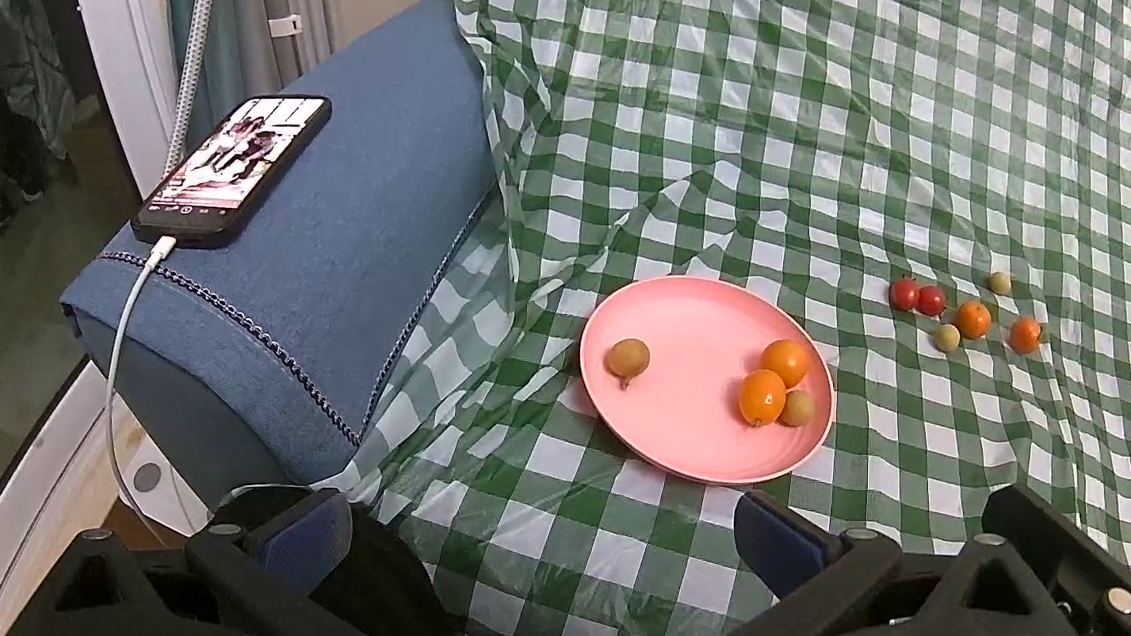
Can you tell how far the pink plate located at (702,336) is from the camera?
Estimated at 47.1 centimeters.
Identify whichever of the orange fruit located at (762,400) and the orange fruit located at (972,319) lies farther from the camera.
That's the orange fruit located at (972,319).
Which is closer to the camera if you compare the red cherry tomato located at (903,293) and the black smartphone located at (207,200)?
Going with the black smartphone.
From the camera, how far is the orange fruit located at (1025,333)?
Maybe 46.8 centimeters.
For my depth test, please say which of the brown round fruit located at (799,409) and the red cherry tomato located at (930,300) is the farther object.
The red cherry tomato is the farther one.
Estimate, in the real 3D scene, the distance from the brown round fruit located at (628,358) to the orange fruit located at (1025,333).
Just about 44.6 centimeters.
